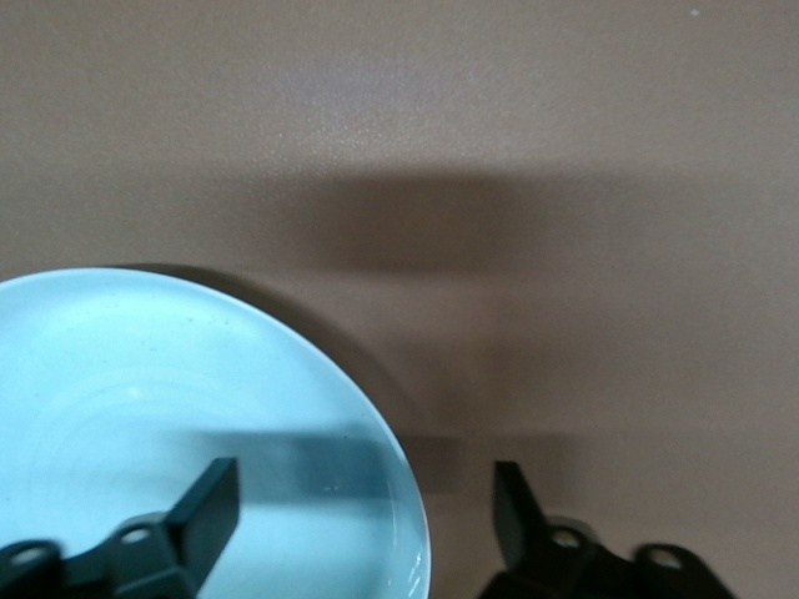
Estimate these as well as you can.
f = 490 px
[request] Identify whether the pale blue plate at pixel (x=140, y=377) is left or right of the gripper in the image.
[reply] Left.
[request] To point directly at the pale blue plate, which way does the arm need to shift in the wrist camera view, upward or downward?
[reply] Up.
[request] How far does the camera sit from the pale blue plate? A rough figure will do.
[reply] Around 153 mm.
